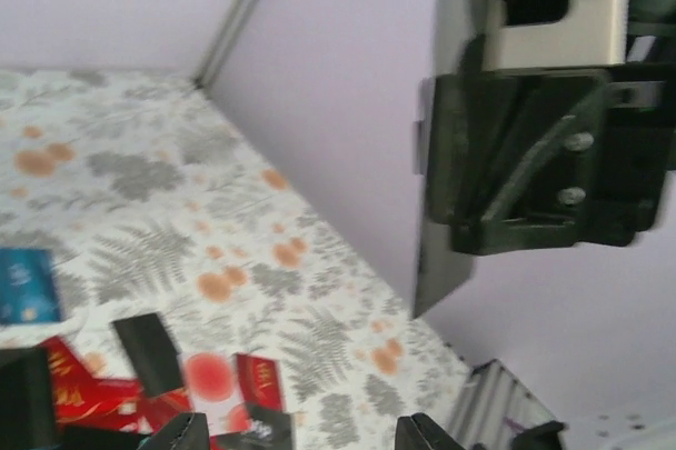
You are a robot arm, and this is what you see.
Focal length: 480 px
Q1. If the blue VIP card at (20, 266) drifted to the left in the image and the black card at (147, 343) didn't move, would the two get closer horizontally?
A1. no

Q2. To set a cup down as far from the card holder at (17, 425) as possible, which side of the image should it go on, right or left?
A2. right

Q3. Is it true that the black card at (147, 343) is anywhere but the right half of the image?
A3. yes

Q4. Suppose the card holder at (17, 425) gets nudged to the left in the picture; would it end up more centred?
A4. no

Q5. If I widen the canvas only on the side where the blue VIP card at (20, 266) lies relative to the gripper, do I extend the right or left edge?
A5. left

